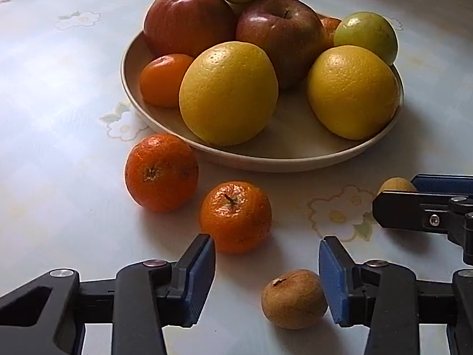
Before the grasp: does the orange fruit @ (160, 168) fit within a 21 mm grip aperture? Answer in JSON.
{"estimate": false}
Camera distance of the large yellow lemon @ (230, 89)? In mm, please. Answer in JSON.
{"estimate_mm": 223}
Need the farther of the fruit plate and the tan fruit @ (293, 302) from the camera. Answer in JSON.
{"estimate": "fruit plate"}
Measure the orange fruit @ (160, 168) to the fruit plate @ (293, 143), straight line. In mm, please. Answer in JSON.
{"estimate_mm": 95}
